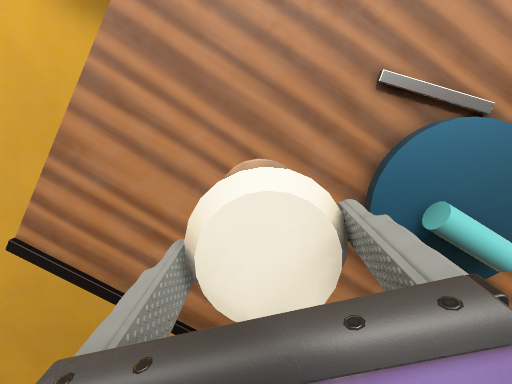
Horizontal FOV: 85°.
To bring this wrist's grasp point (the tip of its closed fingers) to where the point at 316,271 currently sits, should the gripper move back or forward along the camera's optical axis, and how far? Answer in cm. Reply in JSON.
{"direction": "back", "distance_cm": 3.2}

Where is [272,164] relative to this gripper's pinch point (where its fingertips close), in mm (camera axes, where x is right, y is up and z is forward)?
(7, 52, 43)

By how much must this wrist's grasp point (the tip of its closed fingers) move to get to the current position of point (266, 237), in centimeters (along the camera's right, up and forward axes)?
(-0.1, 0.5, -3.6)

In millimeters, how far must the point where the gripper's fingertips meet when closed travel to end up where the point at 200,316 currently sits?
390

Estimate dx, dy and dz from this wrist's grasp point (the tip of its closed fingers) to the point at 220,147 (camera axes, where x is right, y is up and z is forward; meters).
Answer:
(-0.061, 0.098, 0.248)

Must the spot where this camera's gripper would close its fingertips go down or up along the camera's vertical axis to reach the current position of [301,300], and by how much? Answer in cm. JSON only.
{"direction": "down", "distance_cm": 3.1}

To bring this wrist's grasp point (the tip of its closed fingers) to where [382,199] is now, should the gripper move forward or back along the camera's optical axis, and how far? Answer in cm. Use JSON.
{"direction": "forward", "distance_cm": 22.5}

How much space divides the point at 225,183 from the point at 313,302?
0.083 metres

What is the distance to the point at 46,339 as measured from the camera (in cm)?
154.6

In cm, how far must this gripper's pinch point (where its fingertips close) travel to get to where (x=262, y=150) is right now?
26.5

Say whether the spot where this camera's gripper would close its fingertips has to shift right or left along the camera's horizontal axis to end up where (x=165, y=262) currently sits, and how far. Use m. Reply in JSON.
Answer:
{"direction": "left", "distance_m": 0.056}

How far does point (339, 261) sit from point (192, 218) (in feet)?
0.281

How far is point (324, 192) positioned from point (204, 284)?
0.085 metres

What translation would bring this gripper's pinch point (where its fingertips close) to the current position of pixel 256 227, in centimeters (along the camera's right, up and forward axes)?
(-0.6, 1.1, -3.8)

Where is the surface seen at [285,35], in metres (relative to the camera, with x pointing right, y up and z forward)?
(0.042, 0.221, 0.392)

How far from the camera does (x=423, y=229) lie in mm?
414

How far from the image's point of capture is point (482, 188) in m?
0.396

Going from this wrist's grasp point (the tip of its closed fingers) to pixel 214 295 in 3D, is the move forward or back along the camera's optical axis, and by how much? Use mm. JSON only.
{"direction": "back", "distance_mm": 30}

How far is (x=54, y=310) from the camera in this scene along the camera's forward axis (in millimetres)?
1501

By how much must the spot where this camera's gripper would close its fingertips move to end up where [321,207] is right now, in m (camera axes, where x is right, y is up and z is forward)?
(0.028, 0.021, -0.036)
